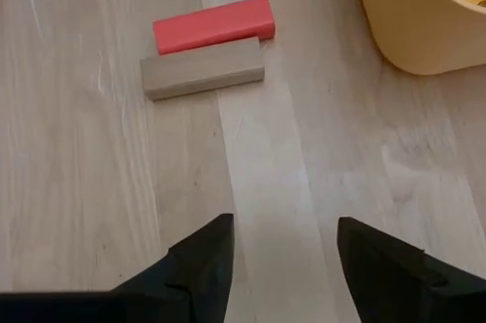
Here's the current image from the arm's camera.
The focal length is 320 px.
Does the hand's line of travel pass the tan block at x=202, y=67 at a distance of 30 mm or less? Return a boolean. False
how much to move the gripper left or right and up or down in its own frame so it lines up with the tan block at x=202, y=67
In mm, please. 44 mm to the left; 48 mm up
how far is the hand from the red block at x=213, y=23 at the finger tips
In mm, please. Around 151 mm
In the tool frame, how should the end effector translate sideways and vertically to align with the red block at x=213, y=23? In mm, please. 38 mm to the left; 74 mm up
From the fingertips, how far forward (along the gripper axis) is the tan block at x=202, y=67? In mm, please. Around 114 mm
